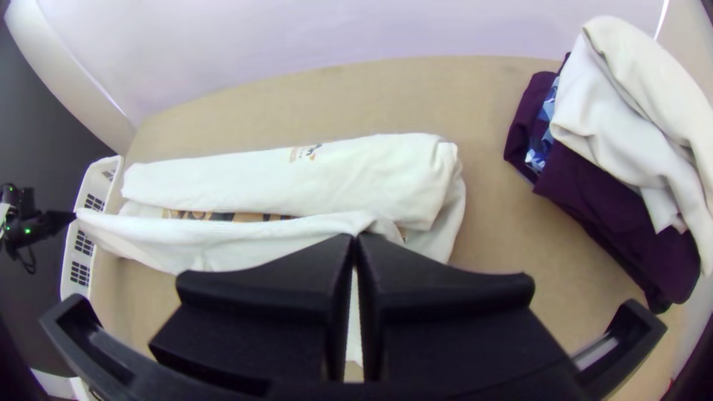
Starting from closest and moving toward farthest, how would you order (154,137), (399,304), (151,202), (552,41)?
(399,304) → (151,202) → (552,41) → (154,137)

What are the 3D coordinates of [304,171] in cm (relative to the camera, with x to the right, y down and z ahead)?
(-5.5, 0.1, 26.0)

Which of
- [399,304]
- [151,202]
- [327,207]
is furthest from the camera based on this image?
[151,202]

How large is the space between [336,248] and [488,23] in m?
0.547

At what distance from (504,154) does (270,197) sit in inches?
10.42

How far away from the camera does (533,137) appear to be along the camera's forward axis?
0.712 ft

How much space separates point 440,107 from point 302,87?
22.7cm

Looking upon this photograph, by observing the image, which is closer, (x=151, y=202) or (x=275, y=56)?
(x=151, y=202)

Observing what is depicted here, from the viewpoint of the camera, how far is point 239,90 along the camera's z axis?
1.500 ft

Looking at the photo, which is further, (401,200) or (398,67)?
(398,67)

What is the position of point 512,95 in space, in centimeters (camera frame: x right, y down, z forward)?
(22.9, -11.1, 31.6)

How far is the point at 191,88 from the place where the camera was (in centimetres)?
60.0

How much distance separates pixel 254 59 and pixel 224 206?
15.95 inches

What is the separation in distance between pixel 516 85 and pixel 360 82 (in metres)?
0.249

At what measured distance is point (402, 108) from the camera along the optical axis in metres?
0.342

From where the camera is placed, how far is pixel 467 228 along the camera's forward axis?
24.7cm

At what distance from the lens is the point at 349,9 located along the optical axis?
0.425m

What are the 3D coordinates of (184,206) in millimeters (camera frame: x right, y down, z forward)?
(-247, 53, 302)

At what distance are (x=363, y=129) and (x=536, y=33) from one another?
466mm

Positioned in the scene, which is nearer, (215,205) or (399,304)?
(399,304)

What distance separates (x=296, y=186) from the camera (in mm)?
259

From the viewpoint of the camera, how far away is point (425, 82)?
0.358 m

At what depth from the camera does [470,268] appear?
22.6 cm
